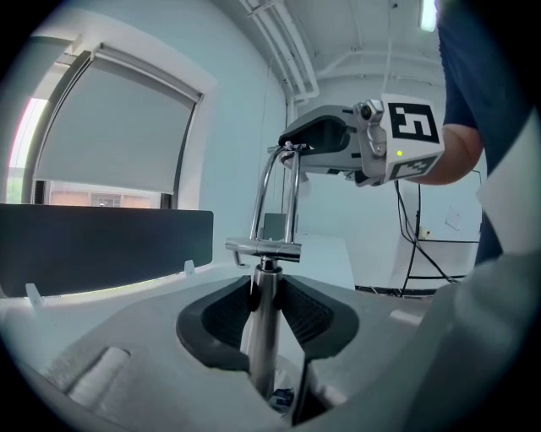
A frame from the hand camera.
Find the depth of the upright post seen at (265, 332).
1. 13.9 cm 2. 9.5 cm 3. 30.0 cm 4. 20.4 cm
2.
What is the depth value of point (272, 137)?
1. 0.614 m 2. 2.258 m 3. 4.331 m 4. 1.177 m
4.
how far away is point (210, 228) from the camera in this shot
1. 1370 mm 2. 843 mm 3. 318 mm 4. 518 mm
4.
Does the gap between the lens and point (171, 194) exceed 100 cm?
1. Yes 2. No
2.
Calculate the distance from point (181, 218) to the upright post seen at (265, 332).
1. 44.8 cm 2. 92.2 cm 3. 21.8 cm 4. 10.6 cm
1.
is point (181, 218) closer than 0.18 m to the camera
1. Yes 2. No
2.
